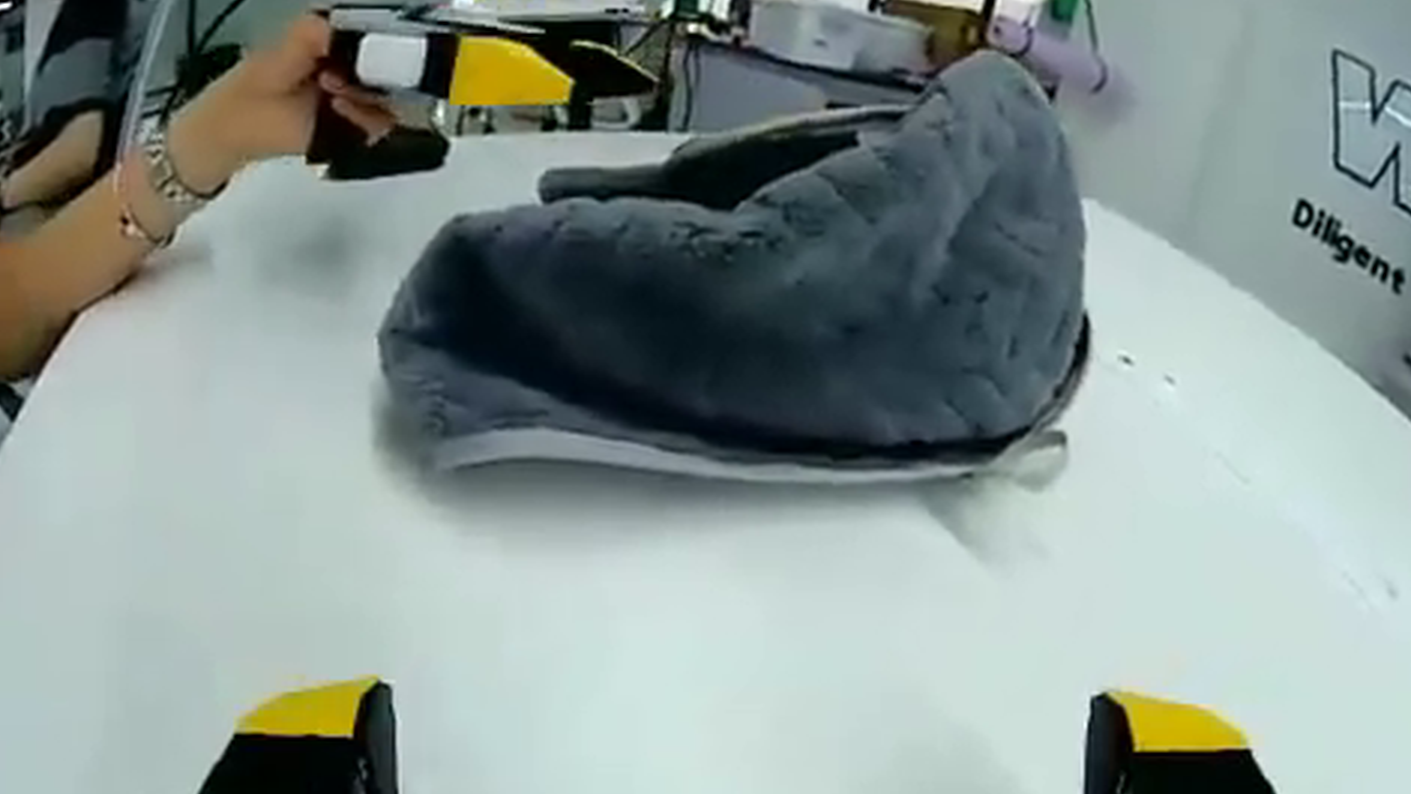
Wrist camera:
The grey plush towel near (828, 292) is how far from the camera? 17.6 cm.
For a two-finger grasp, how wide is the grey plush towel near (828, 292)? 10.3 cm.
